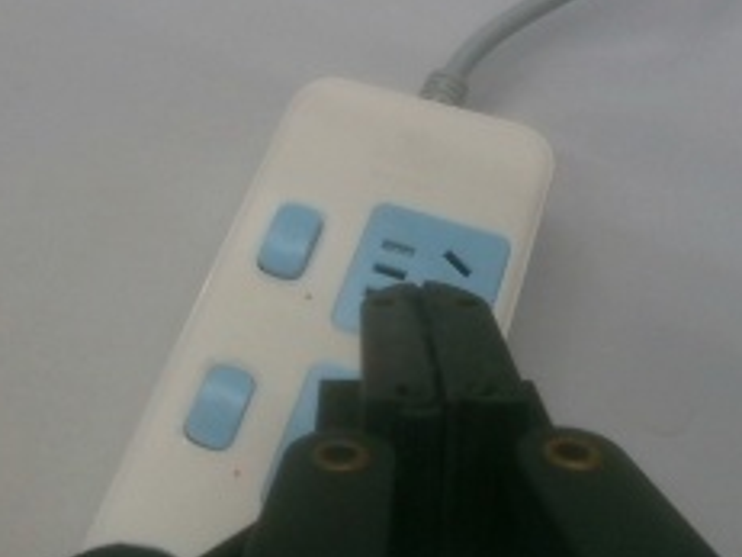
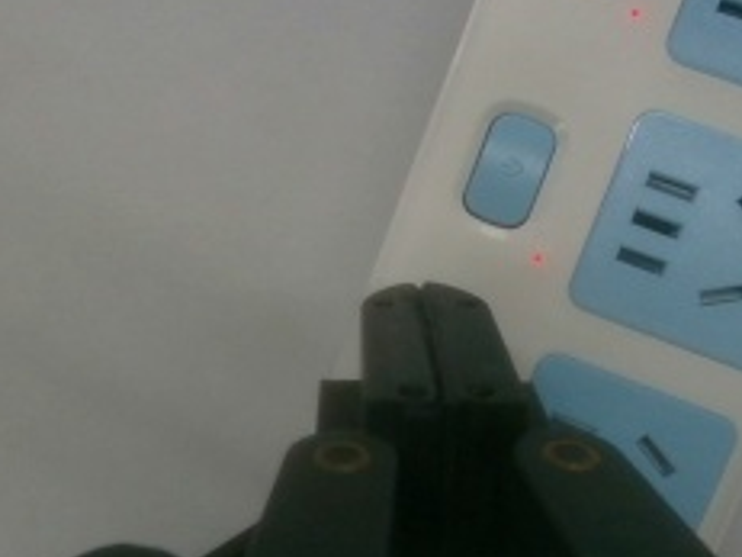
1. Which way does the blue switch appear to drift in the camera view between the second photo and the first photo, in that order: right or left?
left
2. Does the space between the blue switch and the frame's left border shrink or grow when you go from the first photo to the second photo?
grow
